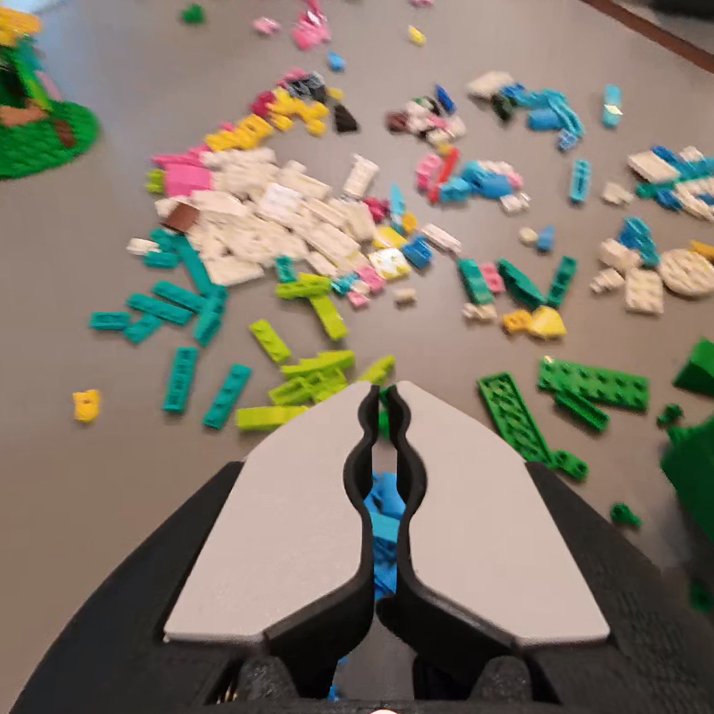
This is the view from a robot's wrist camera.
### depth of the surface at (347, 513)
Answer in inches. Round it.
3 inches

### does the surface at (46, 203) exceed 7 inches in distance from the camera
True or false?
true

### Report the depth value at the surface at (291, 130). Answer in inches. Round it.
13 inches

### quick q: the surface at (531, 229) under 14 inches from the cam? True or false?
true

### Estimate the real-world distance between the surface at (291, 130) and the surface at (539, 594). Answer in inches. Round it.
13 inches

